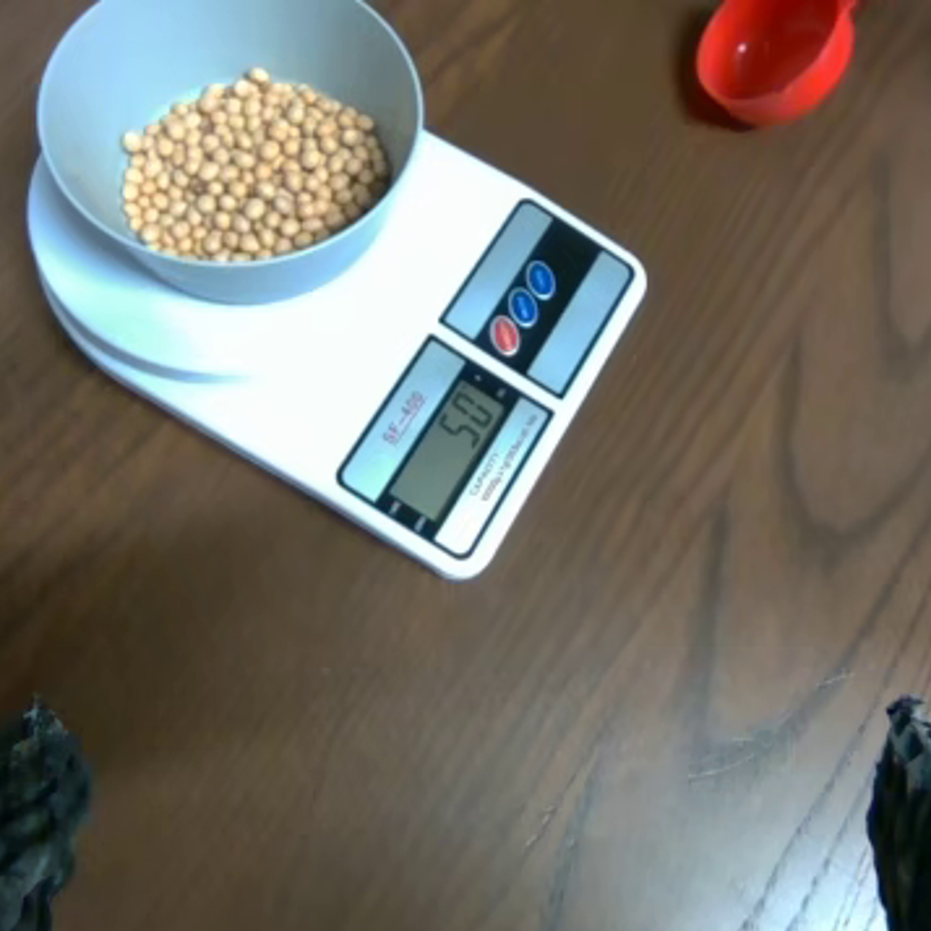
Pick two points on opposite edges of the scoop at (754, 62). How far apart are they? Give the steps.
Physical span: about 6.3 cm
Opposite edges: (697, 62), (846, 62)
Span in pixels = 846 - 697 = 149 px
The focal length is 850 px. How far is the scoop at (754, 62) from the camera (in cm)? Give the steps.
Depth = focal length * physical span / span in pixels = 850 * 6.3 / 149 = 35.9 cm
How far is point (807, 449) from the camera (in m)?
0.346
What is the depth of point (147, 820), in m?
0.276
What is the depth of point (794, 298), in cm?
36.9
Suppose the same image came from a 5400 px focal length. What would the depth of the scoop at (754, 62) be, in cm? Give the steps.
Depth = focal length * physical span / span in pixels = 5400 * 6.3 / 149 = 228.3 cm
